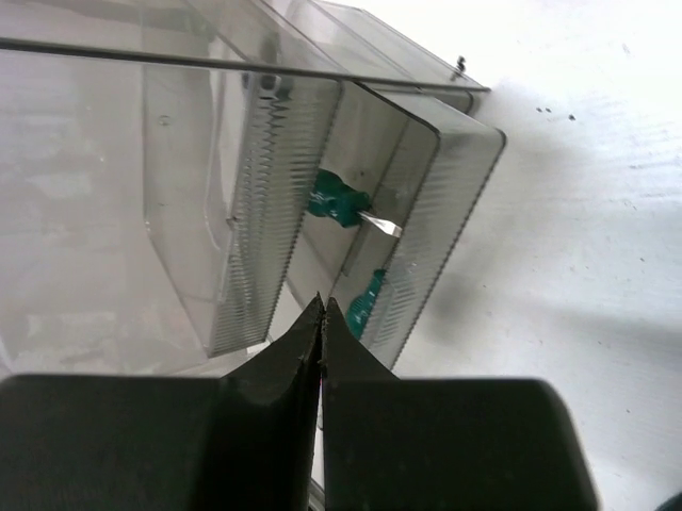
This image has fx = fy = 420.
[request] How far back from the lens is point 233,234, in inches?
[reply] 9.7
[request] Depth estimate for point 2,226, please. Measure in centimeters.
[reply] 52.2
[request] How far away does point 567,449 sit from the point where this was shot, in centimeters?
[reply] 3.1
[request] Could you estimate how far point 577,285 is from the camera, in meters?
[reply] 0.242
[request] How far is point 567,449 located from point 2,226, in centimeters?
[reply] 66.5
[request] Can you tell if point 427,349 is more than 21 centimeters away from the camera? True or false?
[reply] true
